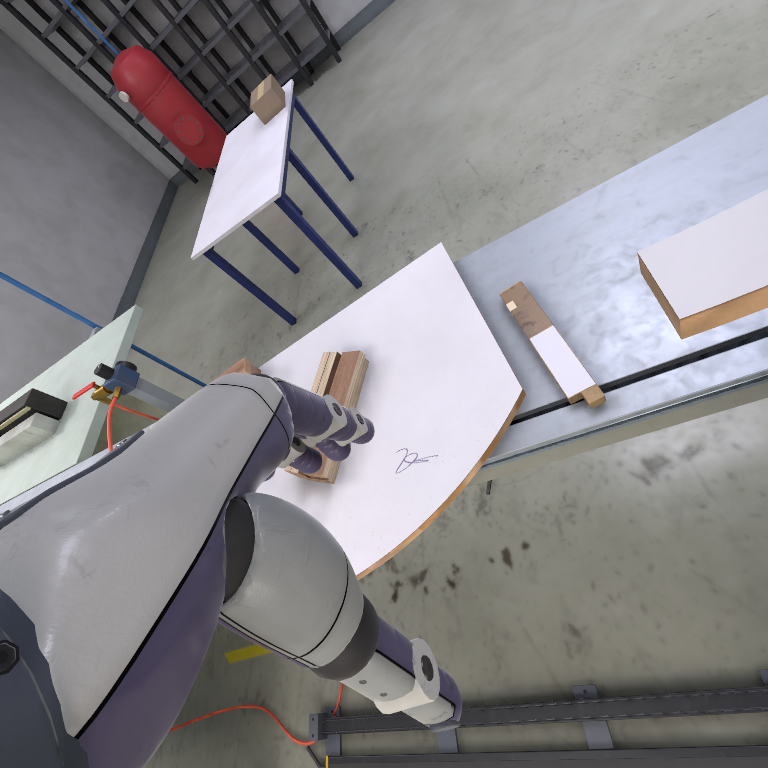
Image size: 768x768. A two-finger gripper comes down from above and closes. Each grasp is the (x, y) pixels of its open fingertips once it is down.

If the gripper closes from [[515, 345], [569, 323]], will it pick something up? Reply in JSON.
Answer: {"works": true}

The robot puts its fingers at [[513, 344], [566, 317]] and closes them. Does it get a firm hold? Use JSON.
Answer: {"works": true}

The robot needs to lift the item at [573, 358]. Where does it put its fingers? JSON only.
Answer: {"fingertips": [[528, 353], [566, 331]]}

